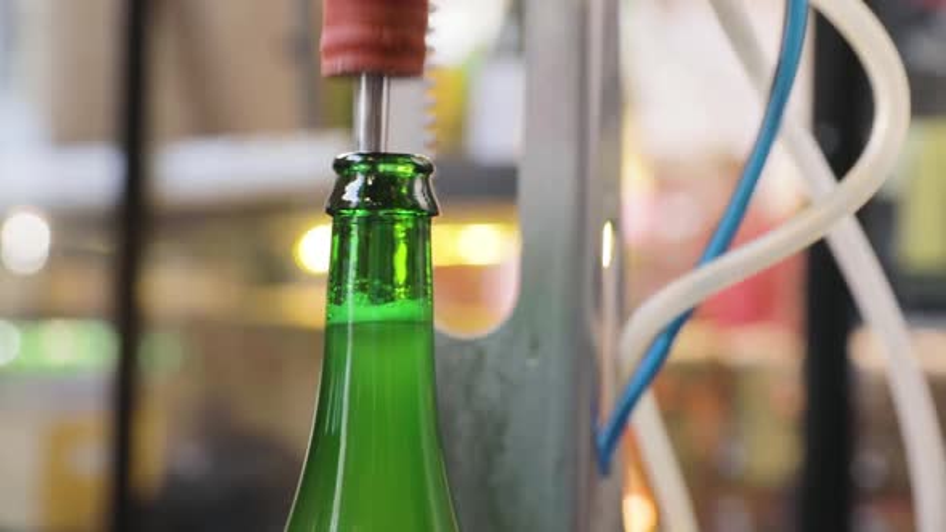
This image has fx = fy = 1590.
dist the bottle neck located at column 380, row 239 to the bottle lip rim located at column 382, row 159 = 25mm
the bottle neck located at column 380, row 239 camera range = 461mm
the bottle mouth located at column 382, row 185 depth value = 454mm
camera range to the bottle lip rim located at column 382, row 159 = 450mm
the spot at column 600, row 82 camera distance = 481mm
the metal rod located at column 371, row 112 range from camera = 439mm
